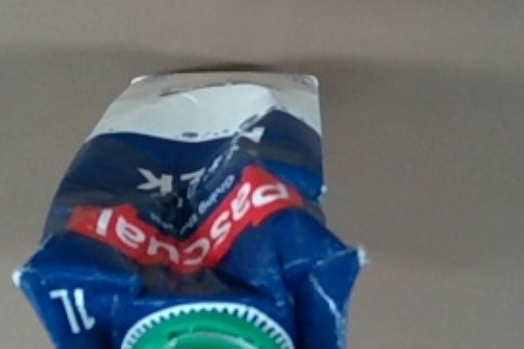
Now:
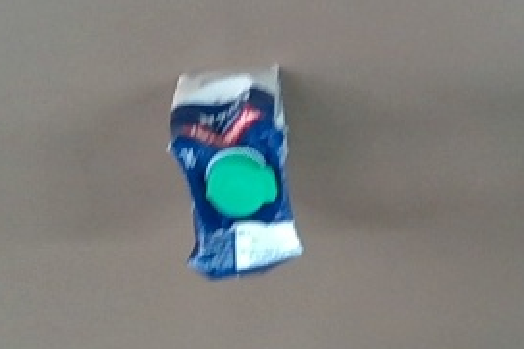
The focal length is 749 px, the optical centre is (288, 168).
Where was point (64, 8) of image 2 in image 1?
out of view
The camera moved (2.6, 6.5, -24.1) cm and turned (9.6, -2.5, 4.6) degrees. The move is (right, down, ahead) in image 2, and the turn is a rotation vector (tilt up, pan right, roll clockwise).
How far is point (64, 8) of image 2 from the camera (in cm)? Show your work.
Same point in image 1: out of view, so can't triangulate
Depth by eye ≈ 53.7 cm
